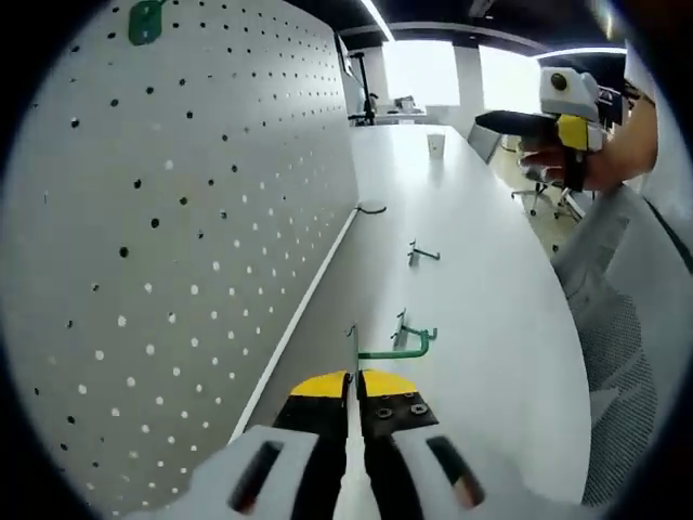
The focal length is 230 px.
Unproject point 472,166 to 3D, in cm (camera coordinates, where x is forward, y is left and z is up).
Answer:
(61.3, -39.5, 31.8)

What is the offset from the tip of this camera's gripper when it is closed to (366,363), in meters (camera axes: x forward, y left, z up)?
(0.084, -0.019, -0.045)

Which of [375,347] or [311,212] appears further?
[311,212]

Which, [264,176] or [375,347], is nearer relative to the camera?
[264,176]

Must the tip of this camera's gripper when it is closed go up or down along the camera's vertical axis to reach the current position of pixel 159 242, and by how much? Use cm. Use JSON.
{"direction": "up", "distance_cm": 6.4}

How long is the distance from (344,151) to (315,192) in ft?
0.447

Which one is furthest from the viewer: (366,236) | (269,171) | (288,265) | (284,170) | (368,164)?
(368,164)

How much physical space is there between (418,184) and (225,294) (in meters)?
0.500

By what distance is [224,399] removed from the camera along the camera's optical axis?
0.146 meters

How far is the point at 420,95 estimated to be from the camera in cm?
398.9

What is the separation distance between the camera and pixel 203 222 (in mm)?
128

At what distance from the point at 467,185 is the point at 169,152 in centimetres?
58.1

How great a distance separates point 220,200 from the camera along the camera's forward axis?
0.459 ft

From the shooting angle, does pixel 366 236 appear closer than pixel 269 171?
No

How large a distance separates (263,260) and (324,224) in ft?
0.447

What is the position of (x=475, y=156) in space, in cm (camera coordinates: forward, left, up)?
(71.3, -48.3, 41.7)

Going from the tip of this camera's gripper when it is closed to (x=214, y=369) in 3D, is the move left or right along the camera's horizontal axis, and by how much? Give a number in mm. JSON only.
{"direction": "left", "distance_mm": 101}

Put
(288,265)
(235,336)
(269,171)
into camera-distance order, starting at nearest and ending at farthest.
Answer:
(235,336) → (269,171) → (288,265)

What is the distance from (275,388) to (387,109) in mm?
4185

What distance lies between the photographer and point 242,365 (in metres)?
0.171

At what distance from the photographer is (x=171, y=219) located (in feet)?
0.339

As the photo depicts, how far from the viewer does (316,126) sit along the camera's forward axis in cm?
25.6

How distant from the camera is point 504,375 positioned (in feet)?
0.543

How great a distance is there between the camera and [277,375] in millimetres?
207

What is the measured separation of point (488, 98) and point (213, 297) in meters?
6.227

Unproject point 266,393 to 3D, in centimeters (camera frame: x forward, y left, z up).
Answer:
(19.1, 8.2, -12.7)

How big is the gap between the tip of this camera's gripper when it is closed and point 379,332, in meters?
0.117
